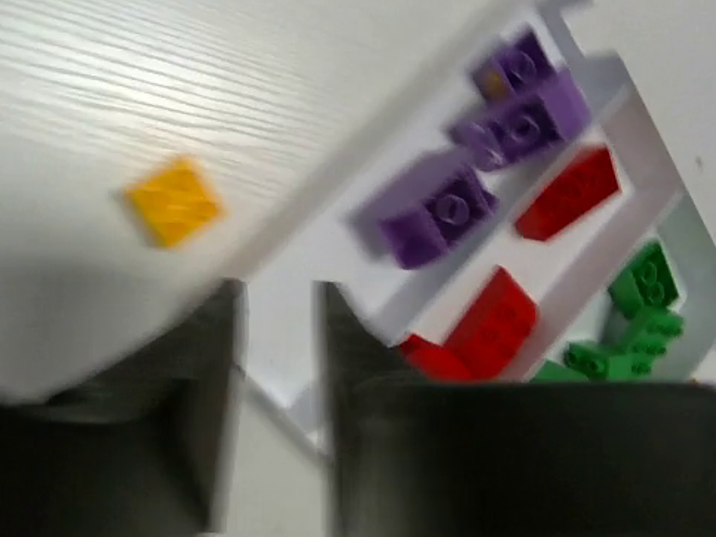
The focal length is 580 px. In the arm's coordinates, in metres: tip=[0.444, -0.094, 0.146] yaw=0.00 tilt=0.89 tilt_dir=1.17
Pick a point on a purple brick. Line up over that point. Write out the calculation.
Purple brick: pixel (426, 211)
Where the gripper would land: (176, 246)
Error right in the picture: about 0.112 m
Error up in the picture: about 0.013 m
Picture right, in the arm's axes = (cos(yaw), sin(yaw)) = (cos(0.00), sin(0.00)) = (1.000, 0.000)
Picture up, in the arm's axes = (-sin(yaw), cos(yaw)) = (0.000, 1.000)
Move = error right * picture right + error up * picture up = 0.112 * (1.000, 0.000) + 0.013 * (0.000, 1.000) = (0.112, 0.013) m
Goal = tip + move = (0.444, -0.094) + (0.112, 0.013) = (0.556, -0.081) m
Distance to move = sqrt(0.112^2 + 0.013^2) = 0.113 m
Lined up before the move (within 0.02 m)? 0.113 >= 0.02, so no
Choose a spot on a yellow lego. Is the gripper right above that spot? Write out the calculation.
Yellow lego: pixel (172, 201)
Where the gripper would land: (176, 246)
Error right in the picture: about -0.002 m
Error up in the picture: about 0.019 m
Picture right, in the arm's axes = (cos(yaw), sin(yaw)) = (cos(0.00), sin(0.00)) = (1.000, 0.000)
Picture up, in the arm's axes = (-sin(yaw), cos(yaw)) = (0.000, 1.000)
Move = error right * picture right + error up * picture up = -0.002 * (1.000, 0.000) + 0.019 * (0.000, 1.000) = (-0.002, 0.019) m
Goal = tip + move = (0.444, -0.094) + (-0.002, 0.019) = (0.442, -0.075) m
Distance to move = sqrt((-0.002)^2 + 0.019^2) = 0.019 m
Lined up (within 0.02 m)? 0.019 < 0.02, so yes
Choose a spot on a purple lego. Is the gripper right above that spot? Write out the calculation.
Purple lego: pixel (538, 119)
Where the gripper would land: (176, 246)
Error right in the picture: about 0.178 m
Error up in the picture: about 0.058 m
Picture right, in the arm's axes = (cos(yaw), sin(yaw)) = (cos(0.00), sin(0.00)) = (1.000, 0.000)
Picture up, in the arm's axes = (-sin(yaw), cos(yaw)) = (0.000, 1.000)
Move = error right * picture right + error up * picture up = 0.178 * (1.000, 0.000) + 0.058 * (0.000, 1.000) = (0.178, 0.058) m
Goal = tip + move = (0.444, -0.094) + (0.178, 0.058) = (0.622, -0.036) m
Distance to move = sqrt(0.178^2 + 0.058^2) = 0.187 m
Lined up (within 0.02 m)? 0.187 >= 0.02, so no
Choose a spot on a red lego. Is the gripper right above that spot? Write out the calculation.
Red lego: pixel (587, 181)
Where the gripper would land: (176, 246)
Error right in the picture: about 0.235 m
Error up in the picture: about 0.027 m
Picture right, in the arm's axes = (cos(yaw), sin(yaw)) = (cos(0.00), sin(0.00)) = (1.000, 0.000)
Picture up, in the arm's axes = (-sin(yaw), cos(yaw)) = (0.000, 1.000)
Move = error right * picture right + error up * picture up = 0.235 * (1.000, 0.000) + 0.027 * (0.000, 1.000) = (0.235, 0.027) m
Goal = tip + move = (0.444, -0.094) + (0.235, 0.027) = (0.679, -0.067) m
Distance to move = sqrt(0.235^2 + 0.027^2) = 0.237 m
Lined up (within 0.02 m)? 0.237 >= 0.02, so no
